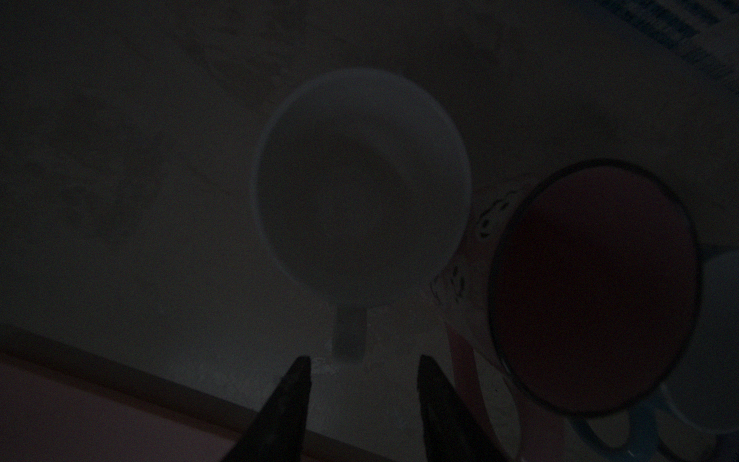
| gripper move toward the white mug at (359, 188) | Left 0.2 cm, up 2.6 cm, forward 12.1 cm. |
